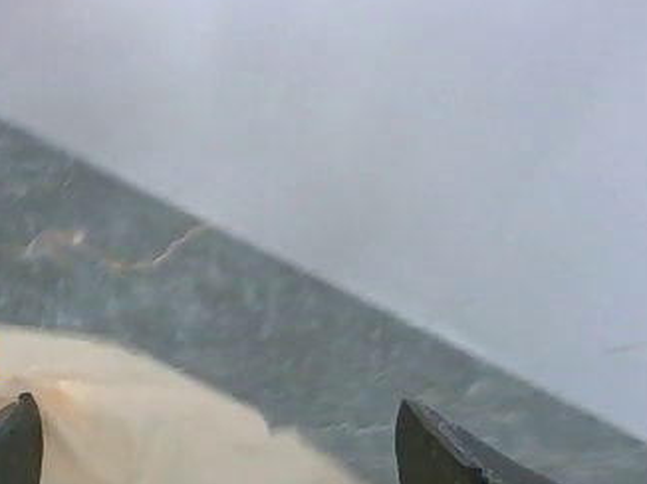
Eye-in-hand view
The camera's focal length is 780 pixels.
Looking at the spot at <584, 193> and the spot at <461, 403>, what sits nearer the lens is the spot at <584, 193>.
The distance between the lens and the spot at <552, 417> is 21.0 inches.
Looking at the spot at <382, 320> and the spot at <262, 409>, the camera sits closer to the spot at <262, 409>.
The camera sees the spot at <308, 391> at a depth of 17.4 inches.
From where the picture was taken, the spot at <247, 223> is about 17.5 inches away.
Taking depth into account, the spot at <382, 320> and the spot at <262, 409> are 4.1 inches apart.
